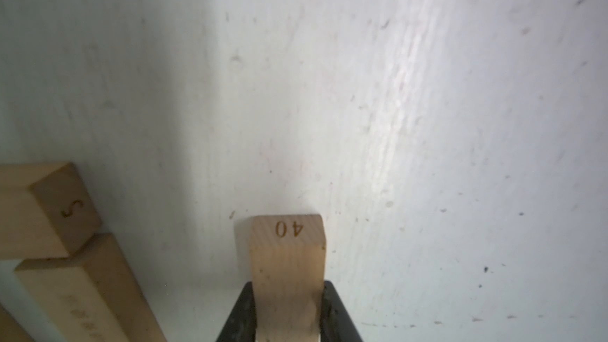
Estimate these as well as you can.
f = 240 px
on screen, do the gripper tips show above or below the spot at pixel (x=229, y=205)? below
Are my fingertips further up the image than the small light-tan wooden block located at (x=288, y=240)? no
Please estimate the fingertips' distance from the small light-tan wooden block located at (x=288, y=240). about 3.5 centimeters
